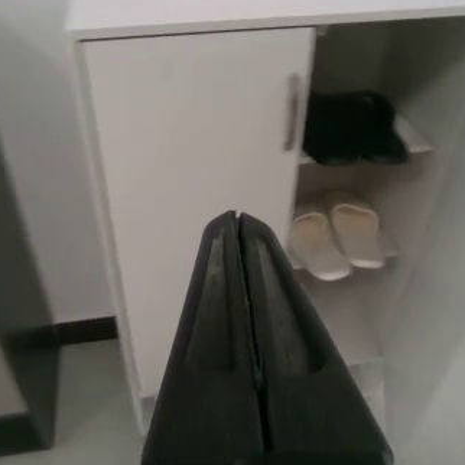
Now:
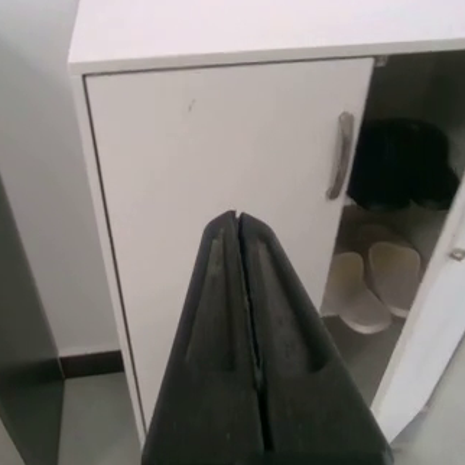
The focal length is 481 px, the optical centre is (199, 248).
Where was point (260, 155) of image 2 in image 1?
[227, 110]
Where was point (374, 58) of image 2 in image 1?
[316, 27]
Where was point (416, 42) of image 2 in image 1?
[349, 14]
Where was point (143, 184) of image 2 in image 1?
[130, 135]
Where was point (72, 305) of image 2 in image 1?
[67, 273]
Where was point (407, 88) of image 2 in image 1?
[362, 67]
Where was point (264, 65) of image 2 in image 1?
[227, 33]
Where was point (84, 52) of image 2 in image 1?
[80, 20]
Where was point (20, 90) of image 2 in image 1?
[20, 70]
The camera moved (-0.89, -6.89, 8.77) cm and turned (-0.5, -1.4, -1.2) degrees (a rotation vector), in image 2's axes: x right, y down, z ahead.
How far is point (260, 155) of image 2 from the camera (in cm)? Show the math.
In image 1: (227, 110)
Lens distortion: small
Without the rotation = (227, 110) rotated by (0.5, 1.4, 1.2) degrees = (242, 106)
Shift in y = 106 - 155 = -49 px
Pixels from centre = 106 - 248 = -142 px
Depth = (focal length · move down - pixels from centre · move ahead) / shift = (481 · (-6.89) - (-142) · 8.77) / (-49) = (-3314.09 - (-1245.34)) / (-49) = -2068.75 / (-49) = 42.2 cm
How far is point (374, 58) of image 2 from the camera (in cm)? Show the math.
In image 1: (316, 27)
Lens distortion: small
Without the rotation = (316, 27) rotated by (0.5, 1.4, 1.2) degrees = (334, 23)
Shift in x = 334 - 374 = -40 px
Pixels from centre = 334 - 199 = 135 px
Depth = (focal length · move right - pixels from centre · move ahead) / shift = (481 · (-0.89) - 135 · 8.77) / (-40) = (-428.09 - 1183.95) / (-40) = -1612.04 / (-40) = 40.3 cm
